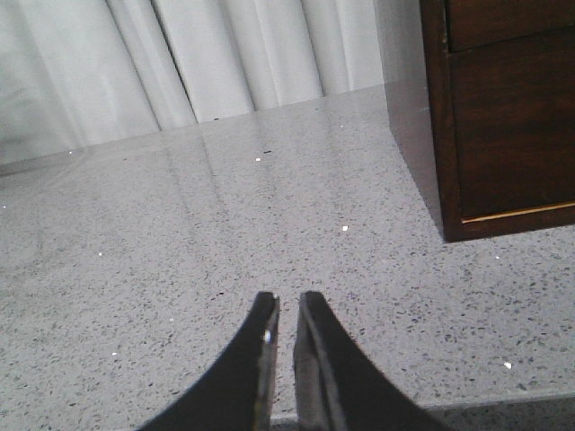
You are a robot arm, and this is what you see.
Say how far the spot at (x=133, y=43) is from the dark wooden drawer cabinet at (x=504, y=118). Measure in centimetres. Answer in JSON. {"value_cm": 67.3}
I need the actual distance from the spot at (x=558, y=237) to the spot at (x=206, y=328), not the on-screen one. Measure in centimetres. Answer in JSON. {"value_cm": 21.4}
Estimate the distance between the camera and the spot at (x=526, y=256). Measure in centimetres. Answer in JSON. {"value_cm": 25.3}
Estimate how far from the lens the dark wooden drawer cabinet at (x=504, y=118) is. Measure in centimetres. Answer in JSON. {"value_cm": 24.6}
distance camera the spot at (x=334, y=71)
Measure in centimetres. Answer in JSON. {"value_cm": 75.8}
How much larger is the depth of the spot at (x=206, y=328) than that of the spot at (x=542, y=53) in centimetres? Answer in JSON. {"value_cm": 3.5}
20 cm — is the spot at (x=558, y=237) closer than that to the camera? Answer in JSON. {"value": false}
